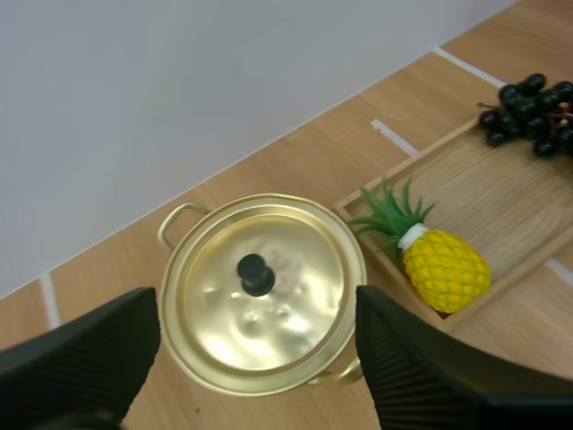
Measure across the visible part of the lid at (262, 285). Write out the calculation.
Real span ≈ 16.8 cm
Edges: (235, 394), (286, 195)
Apparent span = √((286 − 235)² + (394 − 195)²) = 205 px
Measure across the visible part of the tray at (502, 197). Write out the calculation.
Real span ≈ 16.3 cm
Edges: (427, 148), (519, 278)
Apparent span = √((519 − 427)² + (278 − 148)²) = 159 px
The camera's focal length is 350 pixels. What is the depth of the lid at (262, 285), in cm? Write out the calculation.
Distance = focal length × real span / apparent span = 350 × 16.8 / 205 = 28.7 cm
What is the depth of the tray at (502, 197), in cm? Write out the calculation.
Distance = focal length × real span / apparent span = 350 × 16.3 / 159 = 35.9 cm
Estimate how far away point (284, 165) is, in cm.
44.8
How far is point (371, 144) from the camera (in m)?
0.441
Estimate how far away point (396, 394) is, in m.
0.080
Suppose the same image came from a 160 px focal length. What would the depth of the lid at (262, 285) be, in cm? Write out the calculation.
Distance = focal length × real span / apparent span = 160 × 16.8 / 205 = 13.1 cm
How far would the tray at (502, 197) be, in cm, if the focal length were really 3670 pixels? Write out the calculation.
Distance = focal length × real span / apparent span = 3670 × 16.3 / 159 = 376.2 cm
